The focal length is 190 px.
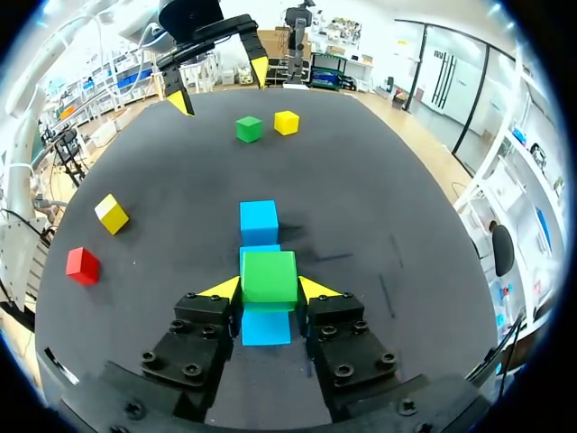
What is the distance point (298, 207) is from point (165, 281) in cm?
15.3

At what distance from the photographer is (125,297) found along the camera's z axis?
12.4 cm

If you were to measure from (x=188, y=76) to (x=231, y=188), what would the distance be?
351.7 cm

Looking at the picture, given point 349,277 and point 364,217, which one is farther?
point 364,217

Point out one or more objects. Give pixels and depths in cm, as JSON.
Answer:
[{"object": "blue cubes", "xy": [259, 219], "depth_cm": 15.5}]

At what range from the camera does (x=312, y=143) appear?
11.24 inches

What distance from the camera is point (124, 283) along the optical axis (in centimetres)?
13.3

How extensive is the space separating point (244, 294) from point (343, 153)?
0.257 metres

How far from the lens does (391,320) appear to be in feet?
0.404

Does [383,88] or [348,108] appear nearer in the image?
[348,108]

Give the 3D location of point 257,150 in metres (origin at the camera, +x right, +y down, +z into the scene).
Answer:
(-0.028, -0.088, 0.269)

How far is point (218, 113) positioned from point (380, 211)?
364mm

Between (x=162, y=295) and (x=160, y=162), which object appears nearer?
(x=162, y=295)

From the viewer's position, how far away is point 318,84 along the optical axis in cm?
300.9

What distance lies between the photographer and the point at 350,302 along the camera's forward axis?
0.228ft

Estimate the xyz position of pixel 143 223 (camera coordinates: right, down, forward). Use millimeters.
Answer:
(-152, 15, 180)

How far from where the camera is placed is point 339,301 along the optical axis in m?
0.072

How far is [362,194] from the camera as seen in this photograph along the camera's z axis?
0.219 metres
